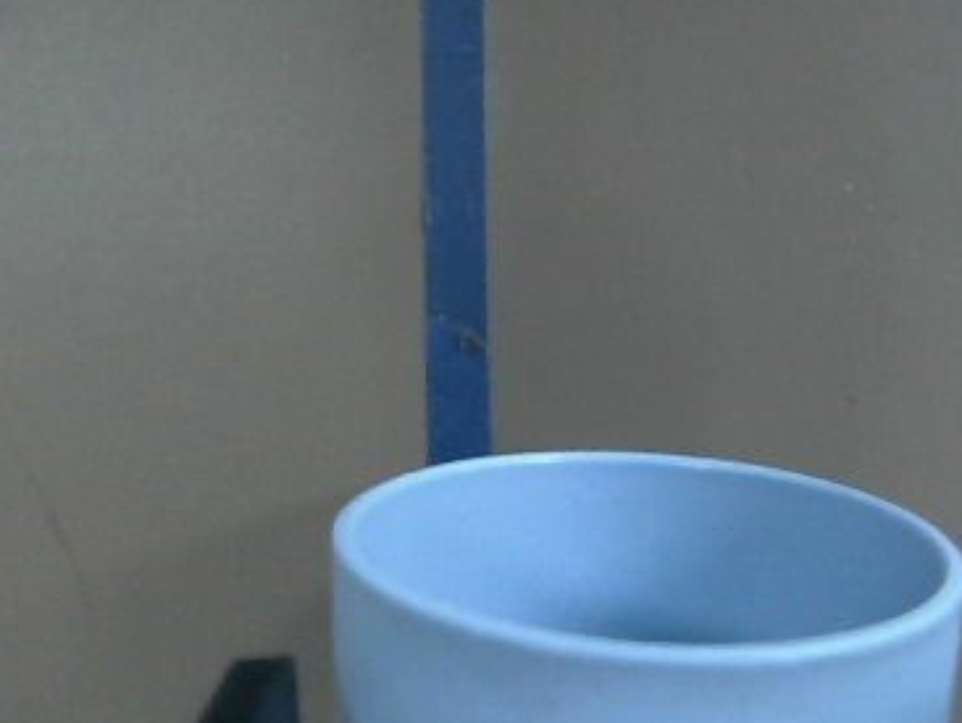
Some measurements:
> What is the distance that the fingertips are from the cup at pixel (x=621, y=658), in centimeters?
3.7cm.
